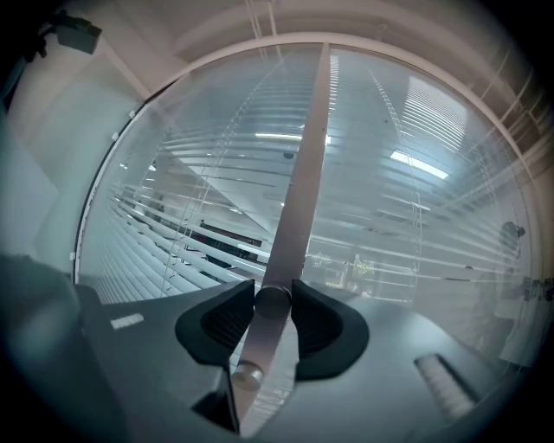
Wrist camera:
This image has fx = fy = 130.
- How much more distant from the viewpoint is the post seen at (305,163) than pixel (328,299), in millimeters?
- 53 mm
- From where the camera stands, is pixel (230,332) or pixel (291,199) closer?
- pixel (230,332)
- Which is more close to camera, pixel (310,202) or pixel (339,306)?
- pixel (339,306)
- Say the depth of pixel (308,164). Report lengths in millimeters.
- 121 mm
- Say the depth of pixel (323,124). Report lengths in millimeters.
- 129 mm
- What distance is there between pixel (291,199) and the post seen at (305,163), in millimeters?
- 40 mm
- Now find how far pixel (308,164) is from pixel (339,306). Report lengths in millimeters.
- 119 mm
